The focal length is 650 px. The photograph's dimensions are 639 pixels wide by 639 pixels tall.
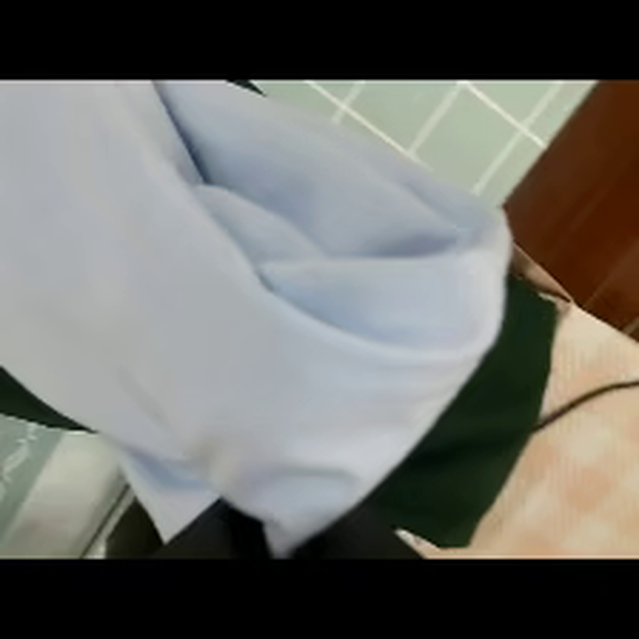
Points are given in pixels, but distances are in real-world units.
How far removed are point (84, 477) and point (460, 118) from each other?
1.159ft

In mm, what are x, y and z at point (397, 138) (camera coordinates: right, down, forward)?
(78, -141, 425)

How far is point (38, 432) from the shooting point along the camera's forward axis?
44.4cm

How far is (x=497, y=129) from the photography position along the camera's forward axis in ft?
1.424

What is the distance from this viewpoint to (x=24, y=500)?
45.7cm

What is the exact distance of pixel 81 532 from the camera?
47.3cm

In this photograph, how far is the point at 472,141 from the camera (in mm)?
434

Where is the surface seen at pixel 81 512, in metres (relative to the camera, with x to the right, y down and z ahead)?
(-0.140, 0.112, 0.469)

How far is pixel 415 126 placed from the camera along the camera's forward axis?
42.5 cm

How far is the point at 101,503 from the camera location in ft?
1.540

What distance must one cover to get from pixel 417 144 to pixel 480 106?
0.155ft

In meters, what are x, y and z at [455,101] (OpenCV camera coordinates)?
(0.115, -0.165, 0.424)

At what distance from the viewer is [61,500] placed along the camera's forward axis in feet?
1.519

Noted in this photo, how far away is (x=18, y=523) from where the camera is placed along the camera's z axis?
18.18 inches
